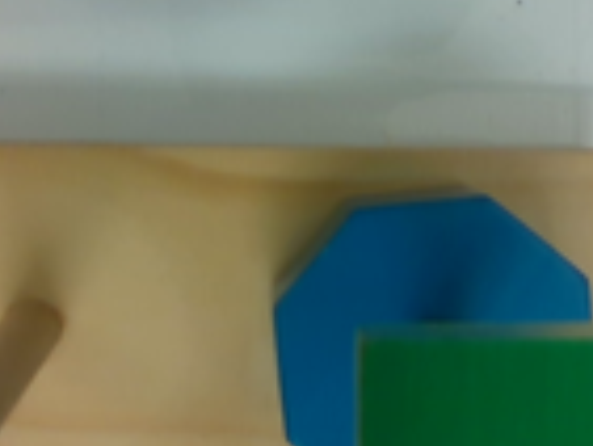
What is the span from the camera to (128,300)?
12.32 inches

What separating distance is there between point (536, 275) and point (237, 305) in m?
0.07

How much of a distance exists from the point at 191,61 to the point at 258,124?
0.075ft

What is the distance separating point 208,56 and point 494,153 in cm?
7.5

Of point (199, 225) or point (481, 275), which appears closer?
point (481, 275)

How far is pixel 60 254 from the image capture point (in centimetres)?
31.1

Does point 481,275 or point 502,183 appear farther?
point 502,183

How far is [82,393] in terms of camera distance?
12.43 inches

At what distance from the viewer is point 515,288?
0.917ft

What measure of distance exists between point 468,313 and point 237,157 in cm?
6.9

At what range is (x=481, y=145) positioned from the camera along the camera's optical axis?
32.7cm

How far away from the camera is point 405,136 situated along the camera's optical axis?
0.33 m

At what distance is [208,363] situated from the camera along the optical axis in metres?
0.32

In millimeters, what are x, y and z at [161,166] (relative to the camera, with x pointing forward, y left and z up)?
(308, 32, 14)

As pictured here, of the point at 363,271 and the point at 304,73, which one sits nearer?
the point at 363,271

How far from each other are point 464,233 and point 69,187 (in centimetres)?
9.6

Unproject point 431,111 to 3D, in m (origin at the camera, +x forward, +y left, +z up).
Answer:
(0.326, -0.034, 0.028)

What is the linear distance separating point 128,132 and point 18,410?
73 millimetres

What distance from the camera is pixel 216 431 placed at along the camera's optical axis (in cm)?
31.6

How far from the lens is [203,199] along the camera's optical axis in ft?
1.01

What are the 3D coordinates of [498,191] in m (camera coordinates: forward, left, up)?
(0.312, -0.049, 0.008)
